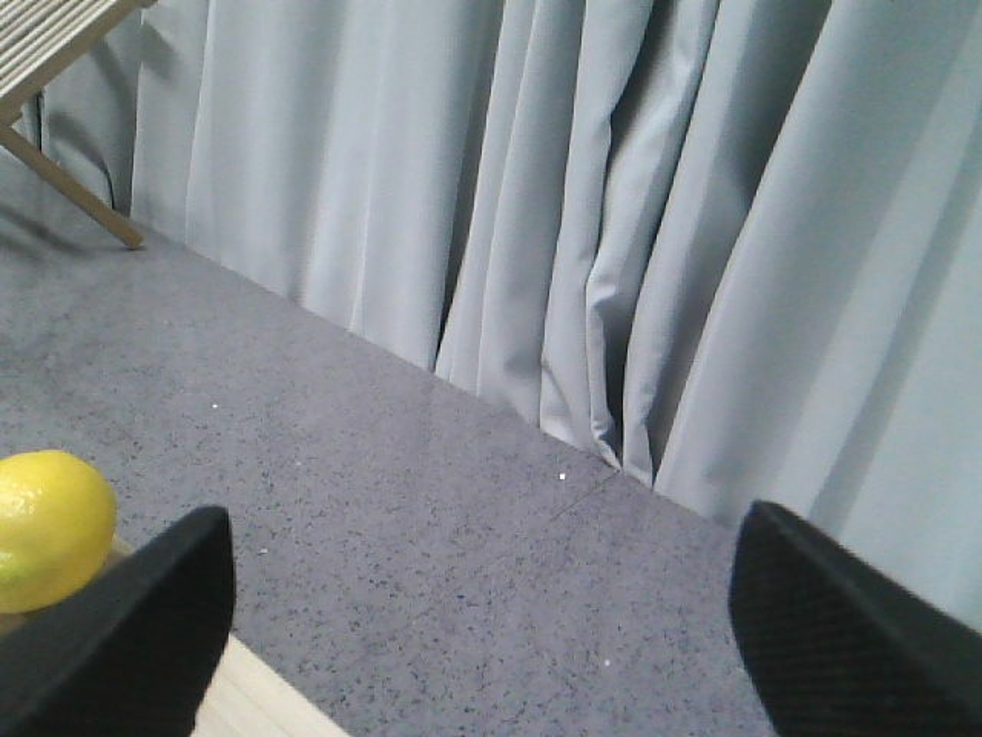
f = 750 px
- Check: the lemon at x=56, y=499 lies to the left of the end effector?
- Yes.
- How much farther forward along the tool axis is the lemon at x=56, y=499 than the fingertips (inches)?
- Roughly 7.1 in.
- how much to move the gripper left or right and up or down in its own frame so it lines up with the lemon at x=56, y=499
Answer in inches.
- Left by 7.2 in, down by 3.9 in.
